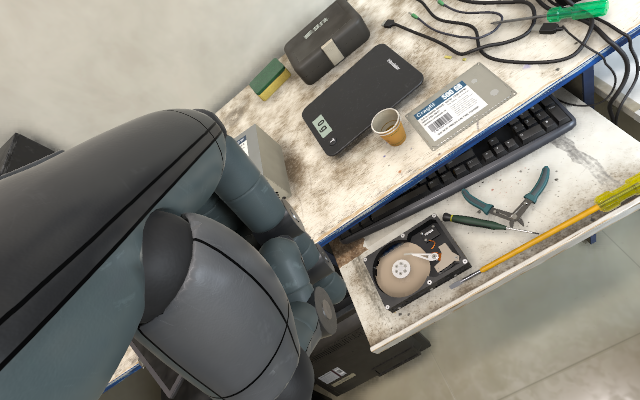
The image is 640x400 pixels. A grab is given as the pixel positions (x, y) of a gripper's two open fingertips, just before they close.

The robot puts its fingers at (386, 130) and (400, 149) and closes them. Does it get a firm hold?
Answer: Yes

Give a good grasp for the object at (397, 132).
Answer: [[380, 150], [413, 127]]

